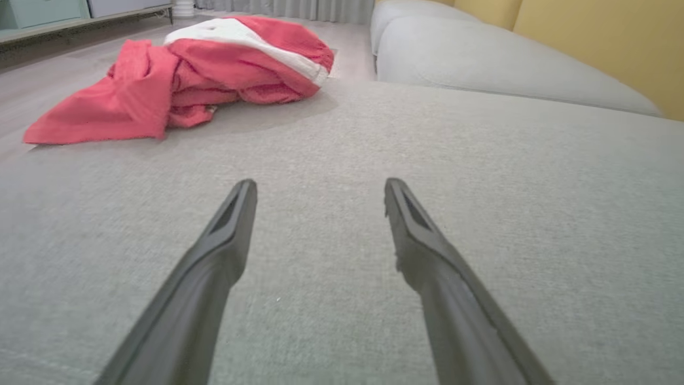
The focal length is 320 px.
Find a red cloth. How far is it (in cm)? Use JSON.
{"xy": [256, 59], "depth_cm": 32.1}
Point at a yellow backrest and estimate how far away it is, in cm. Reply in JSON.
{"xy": [634, 10], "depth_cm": 81.9}
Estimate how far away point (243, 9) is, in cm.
364.8
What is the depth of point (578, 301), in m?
0.182
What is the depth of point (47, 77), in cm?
147.7
